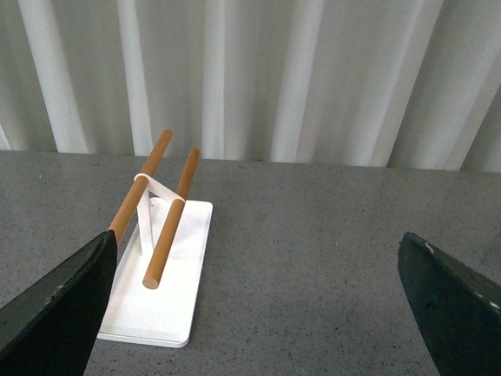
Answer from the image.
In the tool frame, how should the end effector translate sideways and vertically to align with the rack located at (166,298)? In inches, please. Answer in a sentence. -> Move the gripper 3.0 in to the left and 10.5 in down.
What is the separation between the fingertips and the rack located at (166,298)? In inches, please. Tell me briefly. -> About 13.6 in straight-line.
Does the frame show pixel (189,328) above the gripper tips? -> No.
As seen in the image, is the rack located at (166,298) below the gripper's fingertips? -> Yes.
